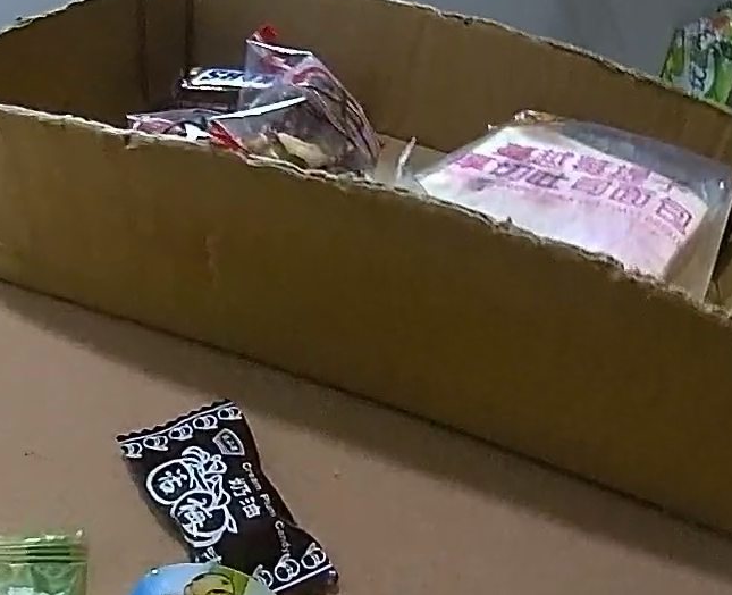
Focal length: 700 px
Prompt: Less than 6 centimetres between the lens and pixel (0, 471)?
A. No
B. Yes
Response: A.

Prompt: Let me check the distance from pixel (0, 471) to pixel (262, 326).
A. 15 centimetres
B. 7 centimetres
C. 33 centimetres
Response: B.

Prompt: depth from camera for pixel (31, 185)
A. 27 centimetres
B. 15 centimetres
Response: B.

Prompt: Estimate the camera's range to pixel (262, 326).
A. 78 centimetres
B. 28 centimetres
C. 47 centimetres
D. 16 centimetres
Response: D.

Prompt: what is distance of pixel (397, 43) to the camera
A. 46 centimetres
B. 17 centimetres
C. 10 centimetres
D. 28 centimetres
Response: D.

Prompt: Between pixel (325, 252) and pixel (145, 343), which is further from where the shot was taken?
A. pixel (325, 252)
B. pixel (145, 343)
Response: B.

Prompt: Say how far pixel (145, 343) is from pixel (39, 130).
A. 6 centimetres
B. 4 centimetres
C. 3 centimetres
D. 2 centimetres
Response: A.

